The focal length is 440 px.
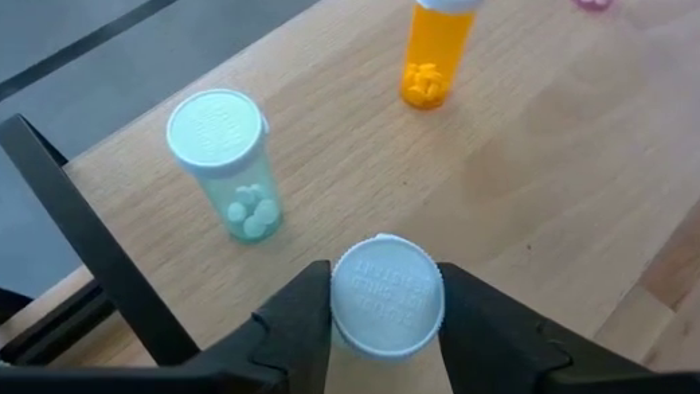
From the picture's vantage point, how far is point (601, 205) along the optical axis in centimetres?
17.9

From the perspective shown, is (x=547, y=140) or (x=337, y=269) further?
(x=547, y=140)

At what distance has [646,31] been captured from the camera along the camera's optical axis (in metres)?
0.224

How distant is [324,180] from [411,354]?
0.334ft

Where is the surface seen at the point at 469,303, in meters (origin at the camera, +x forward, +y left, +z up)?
(0.083, -0.023, -0.020)

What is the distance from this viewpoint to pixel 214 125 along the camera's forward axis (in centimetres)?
12.0

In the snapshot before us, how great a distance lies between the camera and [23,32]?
5.169 feet

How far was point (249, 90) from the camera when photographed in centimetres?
20.3

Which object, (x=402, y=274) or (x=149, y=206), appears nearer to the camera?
(x=402, y=274)

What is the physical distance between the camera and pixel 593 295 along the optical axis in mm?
162

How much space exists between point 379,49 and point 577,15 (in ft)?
0.354

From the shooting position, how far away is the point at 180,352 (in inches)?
4.83

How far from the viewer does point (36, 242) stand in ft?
3.982

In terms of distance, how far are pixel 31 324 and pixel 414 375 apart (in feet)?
0.885

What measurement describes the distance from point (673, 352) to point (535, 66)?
0.231m

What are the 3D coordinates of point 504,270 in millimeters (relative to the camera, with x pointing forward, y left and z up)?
(166, -59, -28)

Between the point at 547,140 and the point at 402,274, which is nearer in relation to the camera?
the point at 402,274

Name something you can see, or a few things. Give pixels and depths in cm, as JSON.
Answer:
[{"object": "white cap", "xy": [386, 297], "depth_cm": 9.6}]
